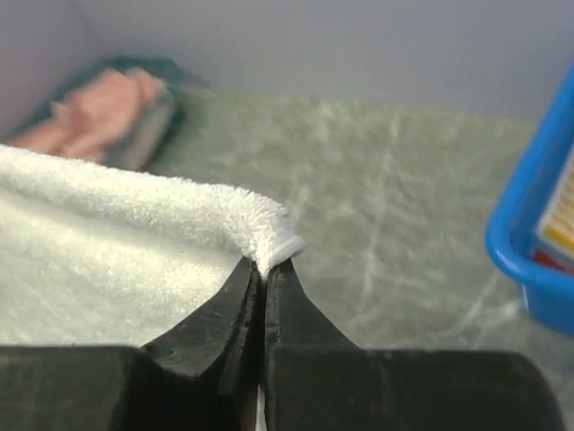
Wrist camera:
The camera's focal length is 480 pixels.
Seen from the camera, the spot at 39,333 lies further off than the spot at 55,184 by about 2.9 inches.
